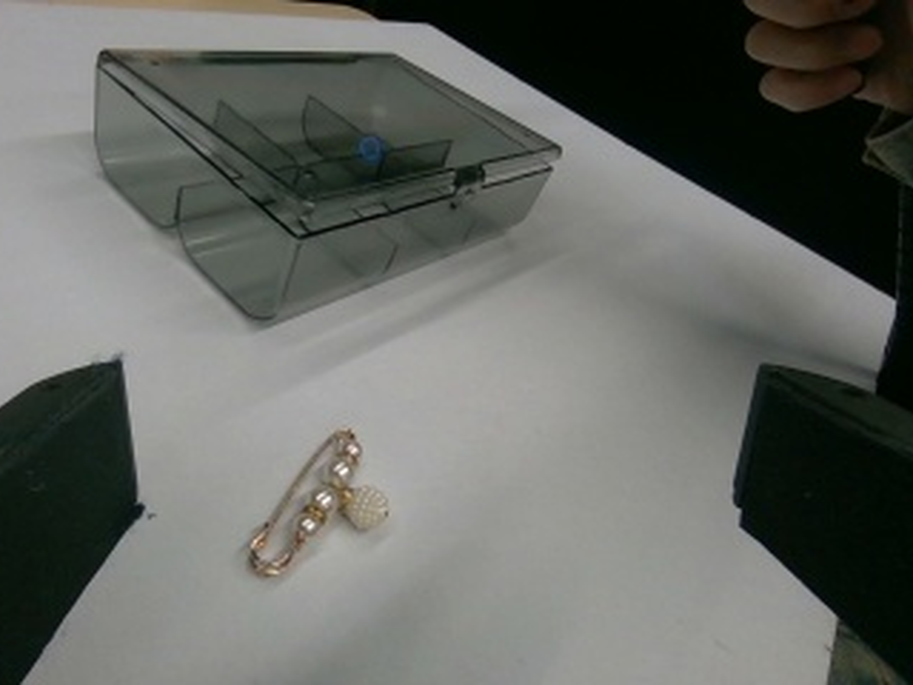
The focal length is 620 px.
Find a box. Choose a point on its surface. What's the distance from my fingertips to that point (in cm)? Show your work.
Where the fingertips would meet: at (432, 383), depth: about 11.4 cm
Box: at (315, 192), depth: about 20.9 cm
Forward = object depth - fingertip depth = 20.9 - 11.4 = 9.5 cm
Right of the fingertips: about -3.1 cm
Down from the fingertips: about -5.8 cm
Total distance = sqrt(forward^2 + right^2 + down^2) = sqrt(9.5^2 + (-3.1)^2 + (-5.8)^2) = 11.6 cm
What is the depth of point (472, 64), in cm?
58.2
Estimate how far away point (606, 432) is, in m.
0.25
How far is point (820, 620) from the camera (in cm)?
21.4
